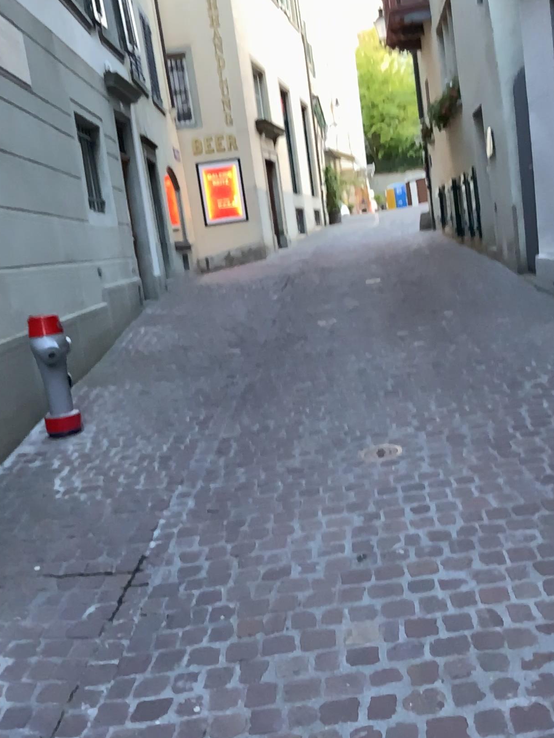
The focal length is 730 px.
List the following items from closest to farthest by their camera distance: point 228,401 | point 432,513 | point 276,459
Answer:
point 432,513
point 276,459
point 228,401

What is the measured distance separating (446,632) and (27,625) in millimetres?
1414

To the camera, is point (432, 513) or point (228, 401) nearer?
point (432, 513)

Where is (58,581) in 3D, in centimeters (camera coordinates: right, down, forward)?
(-84, 82, 280)

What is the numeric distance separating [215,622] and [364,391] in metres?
2.40

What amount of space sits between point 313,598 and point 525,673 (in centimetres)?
72

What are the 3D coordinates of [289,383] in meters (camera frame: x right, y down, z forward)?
(0.09, 0.10, 4.86)

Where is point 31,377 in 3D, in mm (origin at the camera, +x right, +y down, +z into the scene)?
(-1631, 56, 4806)

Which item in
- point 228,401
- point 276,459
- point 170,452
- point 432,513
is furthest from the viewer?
point 228,401

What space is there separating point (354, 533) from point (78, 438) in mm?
2260

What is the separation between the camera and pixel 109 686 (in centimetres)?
214

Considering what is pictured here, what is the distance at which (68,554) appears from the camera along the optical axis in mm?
3018

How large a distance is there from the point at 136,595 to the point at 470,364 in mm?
2707

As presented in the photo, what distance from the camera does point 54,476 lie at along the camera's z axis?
3923 mm

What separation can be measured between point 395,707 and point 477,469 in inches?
58.8

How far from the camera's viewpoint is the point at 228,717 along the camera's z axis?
191cm

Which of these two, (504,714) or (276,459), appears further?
(276,459)

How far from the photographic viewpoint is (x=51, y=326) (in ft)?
15.0

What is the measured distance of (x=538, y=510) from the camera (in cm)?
267

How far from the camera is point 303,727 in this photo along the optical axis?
5.94ft

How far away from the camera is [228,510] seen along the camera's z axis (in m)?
3.19

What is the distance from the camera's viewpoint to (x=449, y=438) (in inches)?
140

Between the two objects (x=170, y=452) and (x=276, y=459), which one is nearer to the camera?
(x=276, y=459)
